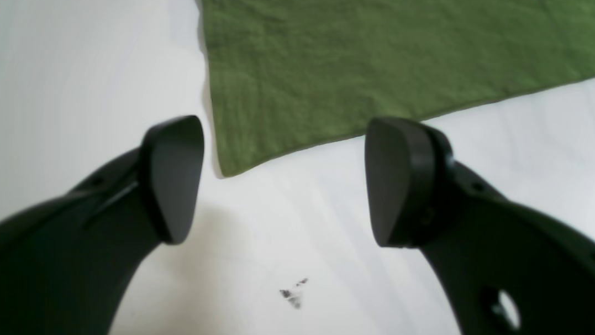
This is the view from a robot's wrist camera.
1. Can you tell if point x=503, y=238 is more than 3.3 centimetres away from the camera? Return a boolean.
true
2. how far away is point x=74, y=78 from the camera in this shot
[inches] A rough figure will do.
It's roughly 11 inches from the lens.
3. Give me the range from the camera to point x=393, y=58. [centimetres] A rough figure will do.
Looks like 22 centimetres.
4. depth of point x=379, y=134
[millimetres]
The camera is 94 millimetres from point x=379, y=134.
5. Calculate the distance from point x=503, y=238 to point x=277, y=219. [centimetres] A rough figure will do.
Roughly 15 centimetres.
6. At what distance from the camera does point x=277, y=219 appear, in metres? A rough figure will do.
That's 0.20 metres.
